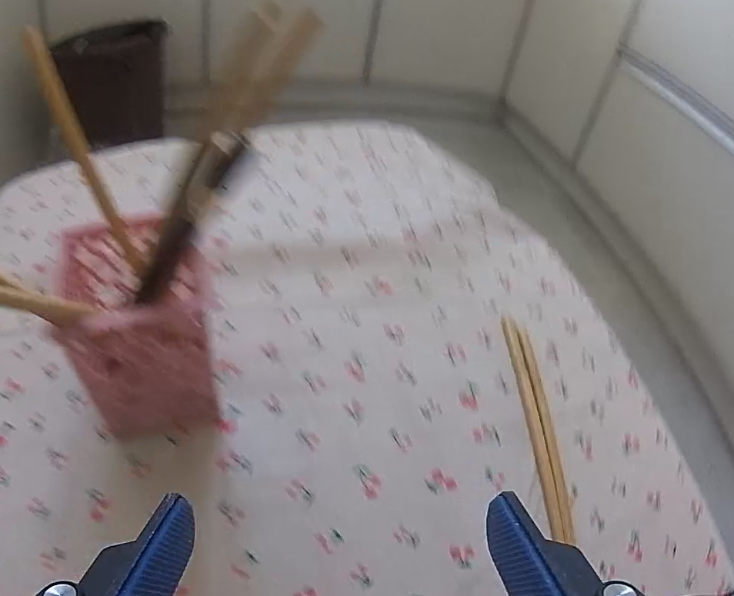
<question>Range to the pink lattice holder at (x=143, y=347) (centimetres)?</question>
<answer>19.0</answer>
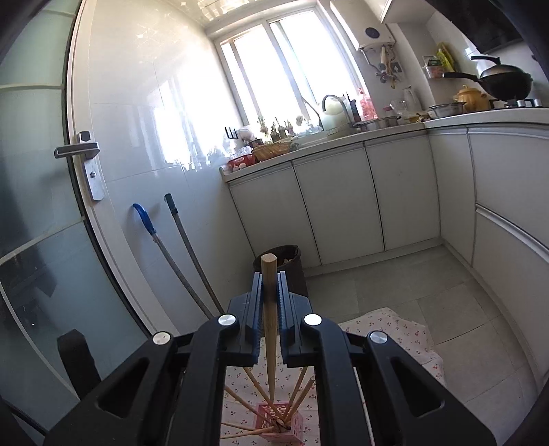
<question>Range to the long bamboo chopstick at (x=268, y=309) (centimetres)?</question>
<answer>11.3</answer>
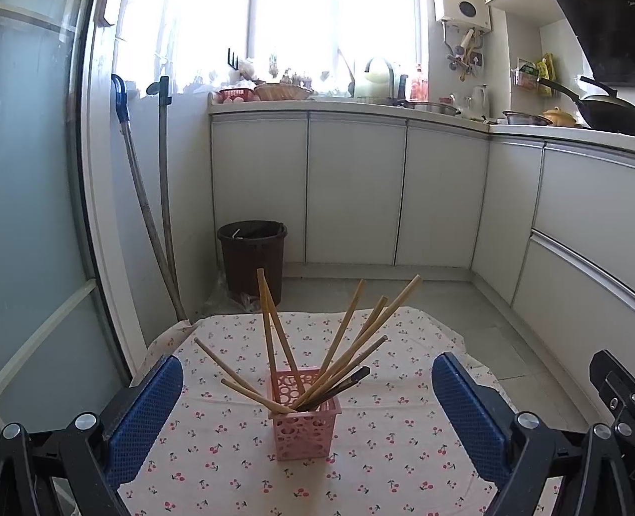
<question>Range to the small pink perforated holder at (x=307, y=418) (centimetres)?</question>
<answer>29.0</answer>
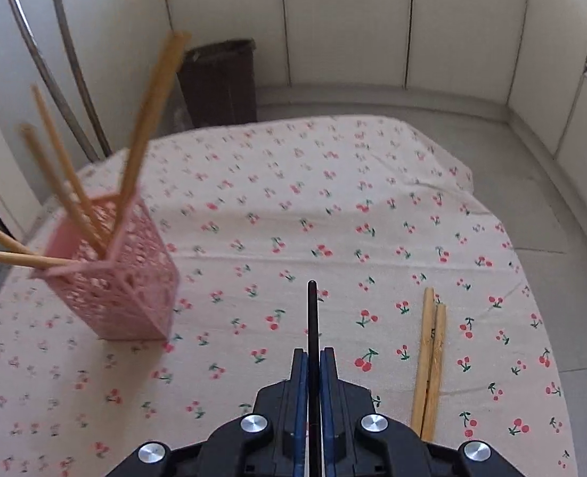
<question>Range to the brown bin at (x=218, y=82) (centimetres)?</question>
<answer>83.5</answer>
